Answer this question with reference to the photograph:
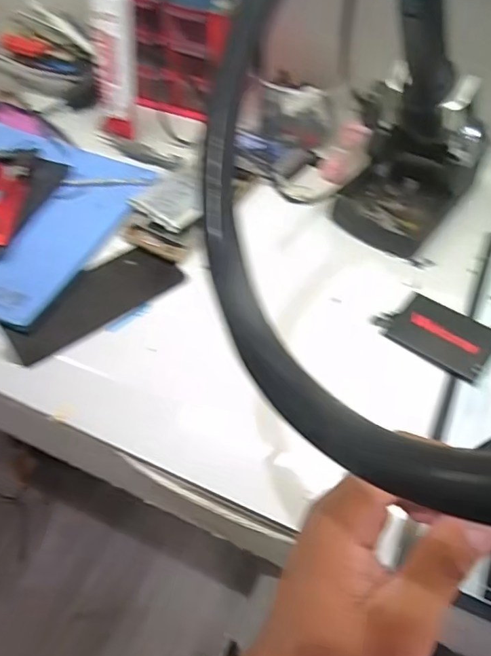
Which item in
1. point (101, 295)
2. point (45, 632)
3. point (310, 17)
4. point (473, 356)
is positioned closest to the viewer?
point (473, 356)

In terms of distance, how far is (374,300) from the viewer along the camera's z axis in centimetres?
45.3

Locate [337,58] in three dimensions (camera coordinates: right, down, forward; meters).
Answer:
(0.105, -0.305, 0.598)

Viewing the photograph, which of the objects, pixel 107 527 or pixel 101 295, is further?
pixel 107 527

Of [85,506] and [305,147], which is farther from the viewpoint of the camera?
[85,506]

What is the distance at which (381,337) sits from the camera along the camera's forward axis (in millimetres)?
431

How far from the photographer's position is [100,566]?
1.059 meters

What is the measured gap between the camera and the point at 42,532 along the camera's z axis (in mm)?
1098

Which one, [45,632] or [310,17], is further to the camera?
[45,632]

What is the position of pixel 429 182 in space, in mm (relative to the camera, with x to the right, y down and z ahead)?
(171, -135, 480)

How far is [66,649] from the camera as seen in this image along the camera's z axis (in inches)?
39.58

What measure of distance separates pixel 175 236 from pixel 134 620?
2.850 feet

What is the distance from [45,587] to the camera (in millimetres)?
1043

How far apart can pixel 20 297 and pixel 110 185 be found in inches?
5.77

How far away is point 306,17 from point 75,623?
3.644 feet

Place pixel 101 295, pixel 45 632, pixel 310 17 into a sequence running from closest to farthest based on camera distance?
pixel 101 295 < pixel 310 17 < pixel 45 632

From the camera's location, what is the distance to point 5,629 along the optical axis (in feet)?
3.299

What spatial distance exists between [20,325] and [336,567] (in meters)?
0.344

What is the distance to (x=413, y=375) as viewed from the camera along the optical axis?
40.7 cm

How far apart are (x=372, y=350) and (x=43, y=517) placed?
0.954 meters

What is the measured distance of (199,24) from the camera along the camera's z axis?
0.583m

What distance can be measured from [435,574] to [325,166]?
447 mm

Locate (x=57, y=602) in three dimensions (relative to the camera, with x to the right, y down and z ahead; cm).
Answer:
(-38.2, 55.7, 103.3)
